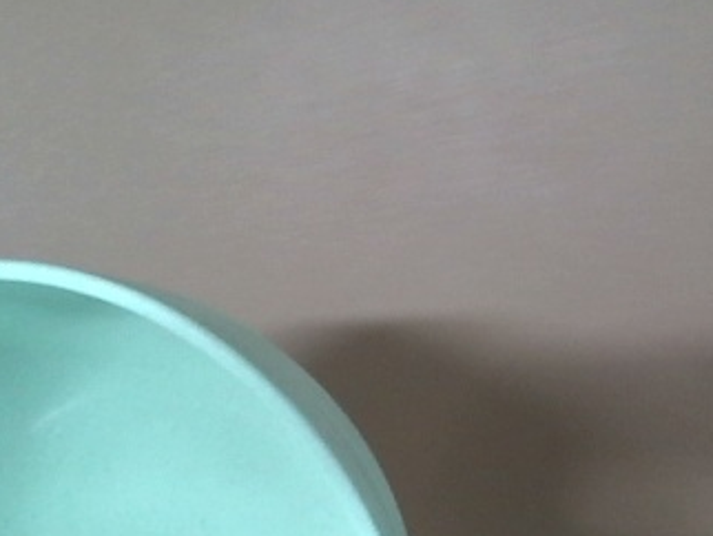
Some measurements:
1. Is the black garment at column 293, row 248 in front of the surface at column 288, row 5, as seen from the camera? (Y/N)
This image doesn't seem to have a black garment in it.
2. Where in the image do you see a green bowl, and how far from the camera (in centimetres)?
column 34, row 510, 19 centimetres
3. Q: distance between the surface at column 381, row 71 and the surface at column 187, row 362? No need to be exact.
Estimated: 11 centimetres.
